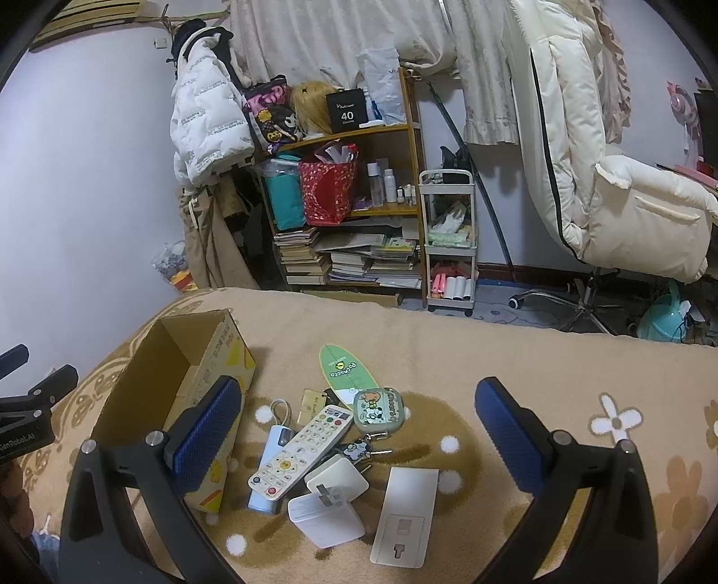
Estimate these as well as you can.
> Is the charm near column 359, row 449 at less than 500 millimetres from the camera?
Yes
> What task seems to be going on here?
The gripper seems to be getting ready to pick up the small items, perhaps to put them in the open box.
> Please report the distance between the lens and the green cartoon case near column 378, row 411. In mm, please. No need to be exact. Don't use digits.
Two hundred eighty-nine millimetres
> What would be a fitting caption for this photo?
A two-jawed gripper faces a pile of small items beside an open box on a tan blanket.
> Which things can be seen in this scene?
There is an open cardboard box, a remote control, white chargers, keys, a green cartoon case, a flat white item, a patterned blanket, a shelf, a rolling cart and a cream office chair.
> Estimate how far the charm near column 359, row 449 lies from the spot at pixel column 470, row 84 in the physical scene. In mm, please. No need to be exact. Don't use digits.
One thousand one hundred fifty-nine millimetres
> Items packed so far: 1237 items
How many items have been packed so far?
1237 items
